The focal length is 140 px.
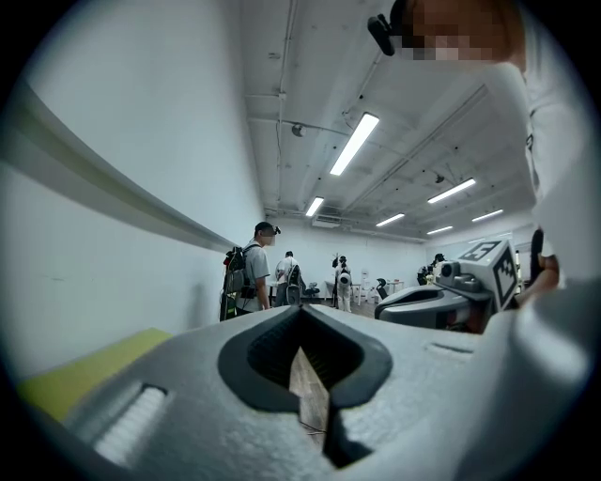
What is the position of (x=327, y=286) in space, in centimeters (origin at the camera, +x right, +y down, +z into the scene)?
(94.4, 167.3, 480.4)

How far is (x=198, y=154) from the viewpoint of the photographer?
789 millimetres

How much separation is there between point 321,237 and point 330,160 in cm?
290.0

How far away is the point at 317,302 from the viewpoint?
4.53 metres

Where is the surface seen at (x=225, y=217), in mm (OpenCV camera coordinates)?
(-863, -246, 1520)

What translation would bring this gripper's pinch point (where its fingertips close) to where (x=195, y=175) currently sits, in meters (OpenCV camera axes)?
(-0.750, -0.505, 0.711)

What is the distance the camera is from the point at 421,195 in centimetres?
357.6

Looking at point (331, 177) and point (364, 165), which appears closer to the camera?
point (364, 165)

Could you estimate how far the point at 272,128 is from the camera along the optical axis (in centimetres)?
178.7

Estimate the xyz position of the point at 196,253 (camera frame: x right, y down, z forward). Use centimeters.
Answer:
(-99.9, 14.0, 118.5)

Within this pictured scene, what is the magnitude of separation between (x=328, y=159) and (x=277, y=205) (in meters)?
2.12

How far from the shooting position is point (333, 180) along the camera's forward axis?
3.35 meters

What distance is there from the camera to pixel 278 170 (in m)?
2.52

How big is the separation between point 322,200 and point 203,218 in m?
2.66

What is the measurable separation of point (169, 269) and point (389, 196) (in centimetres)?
511.1

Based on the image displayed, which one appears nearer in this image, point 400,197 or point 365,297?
point 400,197

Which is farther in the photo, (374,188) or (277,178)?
(374,188)

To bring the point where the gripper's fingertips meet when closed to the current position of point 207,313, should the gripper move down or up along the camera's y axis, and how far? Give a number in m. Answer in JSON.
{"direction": "down", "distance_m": 0.826}

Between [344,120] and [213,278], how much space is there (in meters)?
2.83

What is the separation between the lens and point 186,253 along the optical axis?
3.336ft

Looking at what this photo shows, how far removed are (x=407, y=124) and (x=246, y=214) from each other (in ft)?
10.29

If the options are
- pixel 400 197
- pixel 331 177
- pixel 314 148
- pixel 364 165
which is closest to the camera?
pixel 314 148

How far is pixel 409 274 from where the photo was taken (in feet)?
16.91

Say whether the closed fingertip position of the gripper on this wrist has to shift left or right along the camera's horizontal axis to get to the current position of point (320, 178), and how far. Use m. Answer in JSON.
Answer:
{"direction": "right", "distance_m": 0.486}

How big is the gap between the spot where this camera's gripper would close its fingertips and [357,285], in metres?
5.18

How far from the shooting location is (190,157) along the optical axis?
707 mm

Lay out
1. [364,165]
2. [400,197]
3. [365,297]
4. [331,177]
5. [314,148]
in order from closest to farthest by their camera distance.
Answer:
[314,148] → [364,165] → [331,177] → [400,197] → [365,297]
